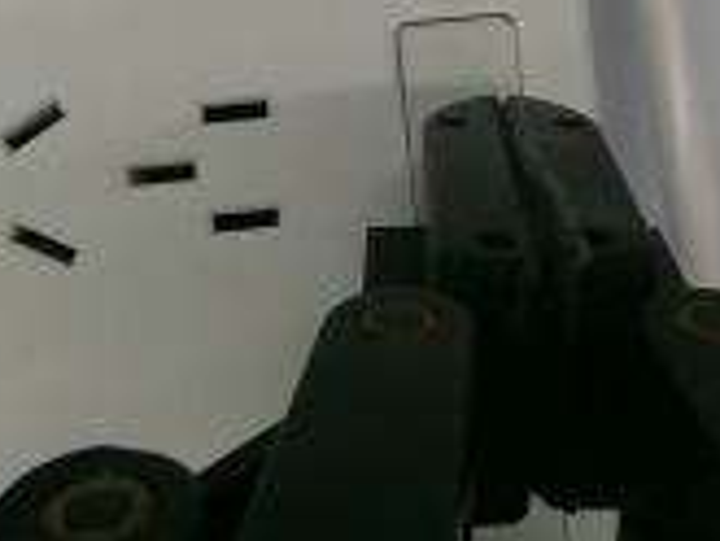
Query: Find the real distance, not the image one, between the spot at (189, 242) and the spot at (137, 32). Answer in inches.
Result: About 1 inch apart.
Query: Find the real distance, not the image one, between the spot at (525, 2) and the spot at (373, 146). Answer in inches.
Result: About 1 inch apart.
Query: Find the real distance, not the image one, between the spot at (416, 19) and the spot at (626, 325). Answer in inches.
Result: About 2 inches apart.
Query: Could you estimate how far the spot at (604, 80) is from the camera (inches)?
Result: About 5 inches.
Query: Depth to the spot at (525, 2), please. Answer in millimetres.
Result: About 108 millimetres from the camera.
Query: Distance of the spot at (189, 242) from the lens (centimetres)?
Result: I'd say 11 centimetres.
